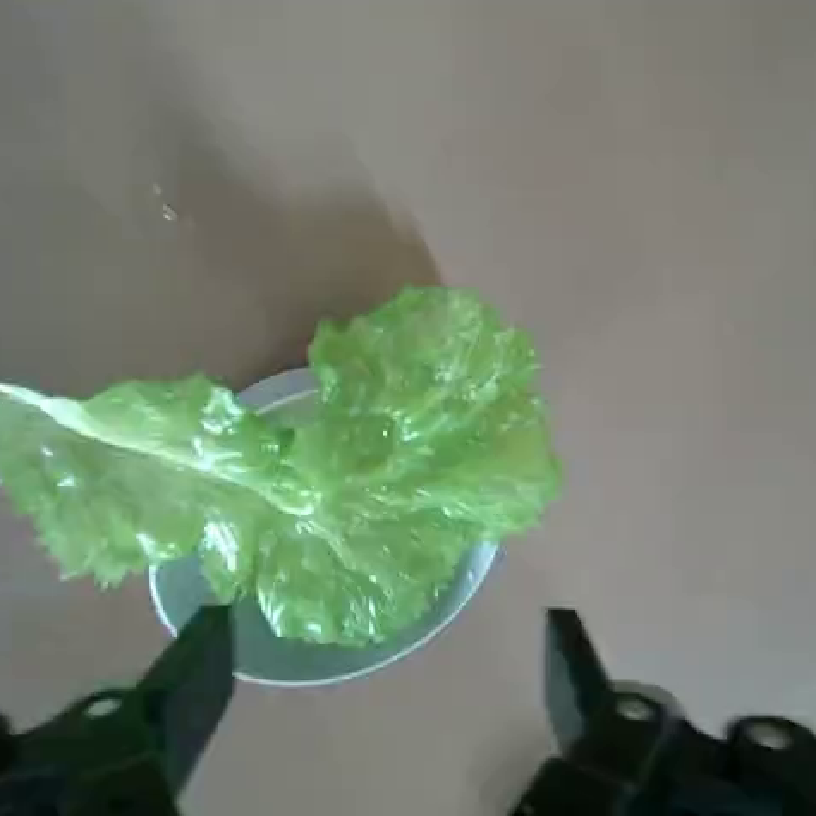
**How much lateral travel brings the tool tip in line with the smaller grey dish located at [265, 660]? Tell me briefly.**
Estimate: 5.0 centimetres left.

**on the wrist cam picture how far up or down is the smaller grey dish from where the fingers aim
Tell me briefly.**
Jog 4.6 centimetres down.

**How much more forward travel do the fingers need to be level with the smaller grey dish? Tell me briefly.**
About 7.2 centimetres.

